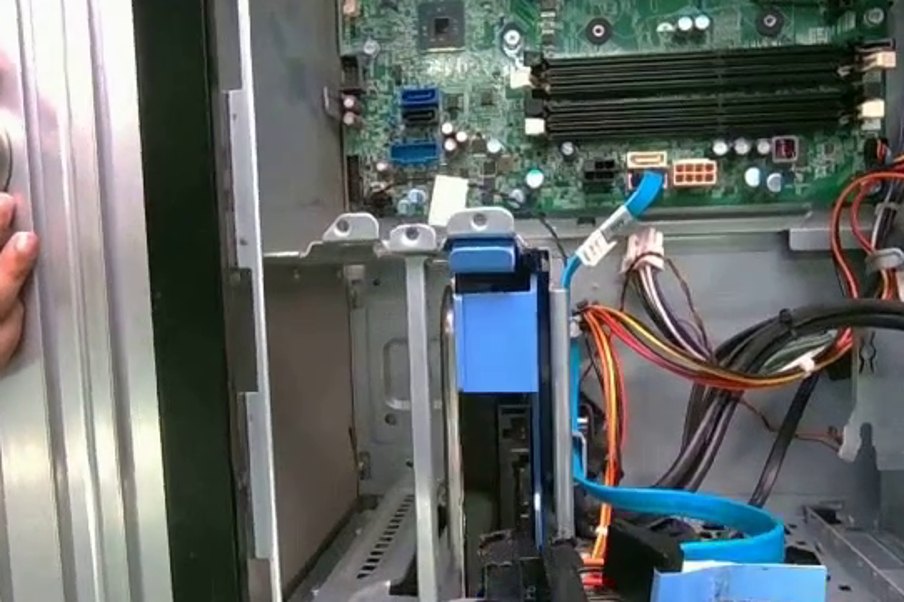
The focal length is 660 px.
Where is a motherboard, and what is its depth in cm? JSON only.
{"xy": [541, 57], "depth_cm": 28.5}
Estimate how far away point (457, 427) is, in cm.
18.0
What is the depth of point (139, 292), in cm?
34.9
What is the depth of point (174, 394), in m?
0.17
